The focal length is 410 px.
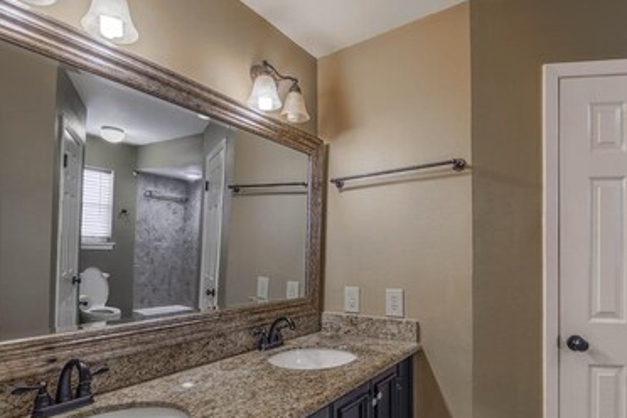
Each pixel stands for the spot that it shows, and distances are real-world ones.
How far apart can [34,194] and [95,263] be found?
10.5 inches

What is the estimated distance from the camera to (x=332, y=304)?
217 centimetres

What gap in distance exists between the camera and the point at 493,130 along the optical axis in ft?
6.09

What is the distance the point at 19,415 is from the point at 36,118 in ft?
2.59

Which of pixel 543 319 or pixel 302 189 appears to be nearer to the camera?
pixel 543 319

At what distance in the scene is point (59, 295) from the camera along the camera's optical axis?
111 cm

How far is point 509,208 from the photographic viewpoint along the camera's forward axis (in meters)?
1.81

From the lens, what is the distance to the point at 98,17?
1231mm

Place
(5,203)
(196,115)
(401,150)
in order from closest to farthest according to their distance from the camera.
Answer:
1. (5,203)
2. (196,115)
3. (401,150)

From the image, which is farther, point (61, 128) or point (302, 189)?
point (302, 189)

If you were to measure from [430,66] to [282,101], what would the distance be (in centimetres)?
72

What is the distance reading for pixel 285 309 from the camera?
1.96 meters

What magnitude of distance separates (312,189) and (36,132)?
1323mm

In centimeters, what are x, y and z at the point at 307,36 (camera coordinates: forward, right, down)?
(218, -4, -86)

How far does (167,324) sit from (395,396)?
1.01 m

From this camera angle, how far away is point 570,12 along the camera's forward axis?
187 cm

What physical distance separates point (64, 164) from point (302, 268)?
4.05 ft

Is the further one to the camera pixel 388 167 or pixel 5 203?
pixel 388 167

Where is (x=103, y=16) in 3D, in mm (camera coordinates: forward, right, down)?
(1219, -615, -552)

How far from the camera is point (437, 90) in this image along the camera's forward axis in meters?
1.99

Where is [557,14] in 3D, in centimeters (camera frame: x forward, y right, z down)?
(188, 102, -80)

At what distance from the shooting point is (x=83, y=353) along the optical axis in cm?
111

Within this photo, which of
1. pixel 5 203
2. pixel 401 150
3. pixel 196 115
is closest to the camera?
pixel 5 203
